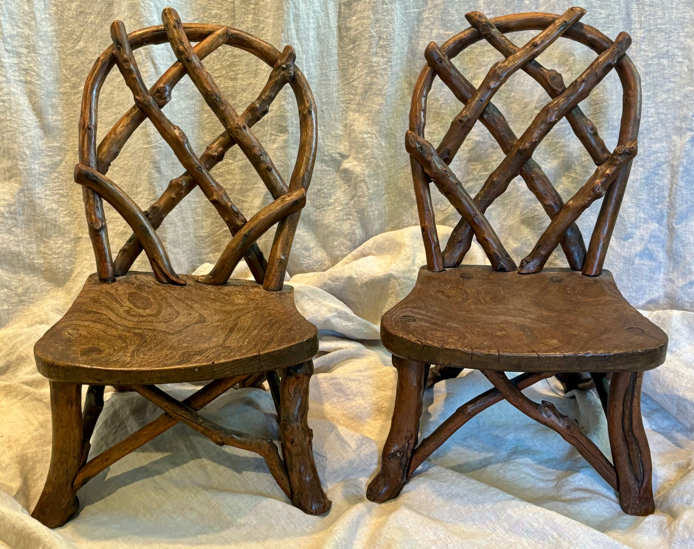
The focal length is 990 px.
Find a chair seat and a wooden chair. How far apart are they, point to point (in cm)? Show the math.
Chair seat: pixel (522, 323), depth ≈ 100.9 cm
Wooden chair: pixel (174, 303), depth ≈ 106.3 cm
Offset across the image ≈ 36.4 cm
Depth offset = 106.3 - 100.9 = 5.4 cm
Distance = sqrt(offset across the image^2 + depth offset^2) = sqrt(36.4^2 + 5.4^2) = 36.8 cm
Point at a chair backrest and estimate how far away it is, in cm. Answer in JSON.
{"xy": [187, 155], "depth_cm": 111.8}
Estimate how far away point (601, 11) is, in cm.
124.9
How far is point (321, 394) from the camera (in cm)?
123.4
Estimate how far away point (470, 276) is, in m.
1.140
